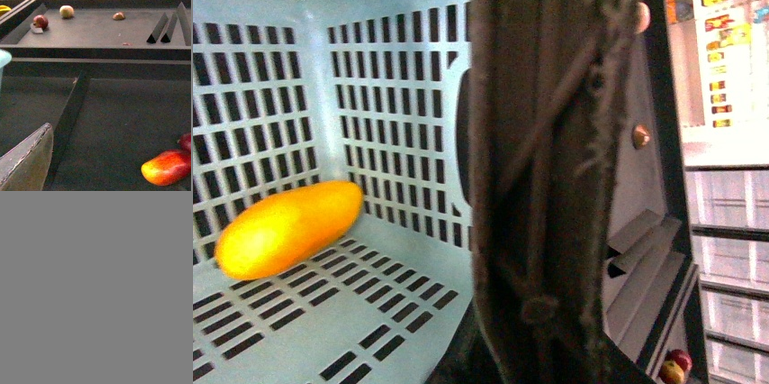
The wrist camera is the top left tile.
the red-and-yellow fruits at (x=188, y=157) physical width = 0.066m
